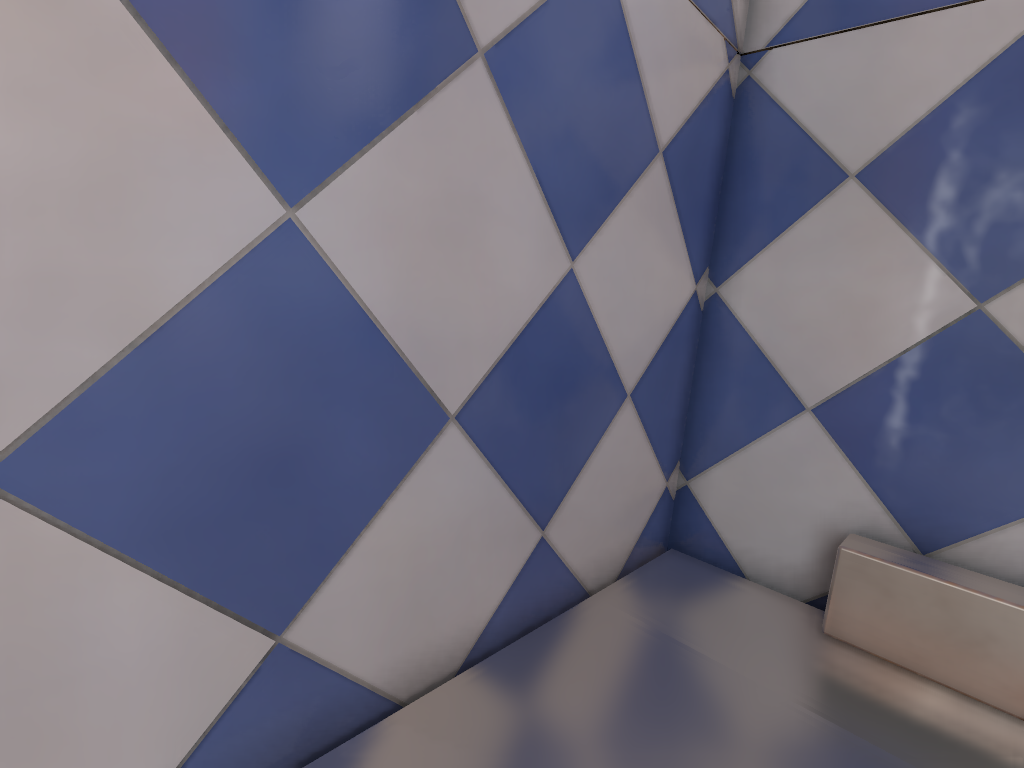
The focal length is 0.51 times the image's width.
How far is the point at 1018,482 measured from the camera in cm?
45.6

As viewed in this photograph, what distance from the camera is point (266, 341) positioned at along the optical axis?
0.27 m

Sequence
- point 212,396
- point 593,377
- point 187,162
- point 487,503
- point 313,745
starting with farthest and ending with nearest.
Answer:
point 593,377 > point 487,503 > point 313,745 > point 212,396 > point 187,162

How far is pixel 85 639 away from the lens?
236mm

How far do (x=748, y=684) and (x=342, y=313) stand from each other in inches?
16.78

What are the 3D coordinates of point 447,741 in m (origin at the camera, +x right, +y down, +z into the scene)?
(-0.042, 0.235, 0.353)

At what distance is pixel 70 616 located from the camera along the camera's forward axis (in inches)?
9.08

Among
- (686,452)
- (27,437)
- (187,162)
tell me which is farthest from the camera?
(686,452)

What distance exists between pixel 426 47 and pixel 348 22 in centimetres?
5.0

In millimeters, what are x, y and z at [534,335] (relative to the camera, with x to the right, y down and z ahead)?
(18, -38, 421)

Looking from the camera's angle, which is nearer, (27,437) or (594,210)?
(27,437)

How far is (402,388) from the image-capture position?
33.7 cm

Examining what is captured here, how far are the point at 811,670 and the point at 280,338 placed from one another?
50.0 cm

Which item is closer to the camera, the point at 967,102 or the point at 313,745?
the point at 313,745

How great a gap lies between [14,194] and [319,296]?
4.83 inches

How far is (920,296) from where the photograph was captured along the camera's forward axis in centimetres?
49.4

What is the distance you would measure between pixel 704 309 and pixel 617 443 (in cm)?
21.1

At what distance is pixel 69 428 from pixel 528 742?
0.32m

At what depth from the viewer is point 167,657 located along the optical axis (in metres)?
0.26

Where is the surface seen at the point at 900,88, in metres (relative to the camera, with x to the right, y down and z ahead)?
(0.360, -0.274, 0.497)

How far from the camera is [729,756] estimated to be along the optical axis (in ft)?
1.19

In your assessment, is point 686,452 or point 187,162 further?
point 686,452

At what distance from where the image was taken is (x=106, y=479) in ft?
0.76
